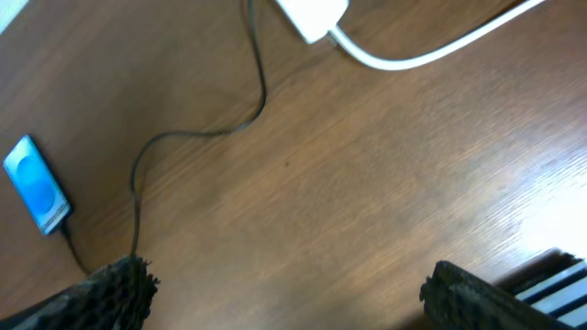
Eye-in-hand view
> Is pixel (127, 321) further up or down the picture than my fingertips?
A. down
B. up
A
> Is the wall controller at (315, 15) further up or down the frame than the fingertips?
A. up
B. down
A
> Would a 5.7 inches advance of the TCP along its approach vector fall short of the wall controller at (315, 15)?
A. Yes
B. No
A
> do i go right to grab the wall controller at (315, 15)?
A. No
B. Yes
B
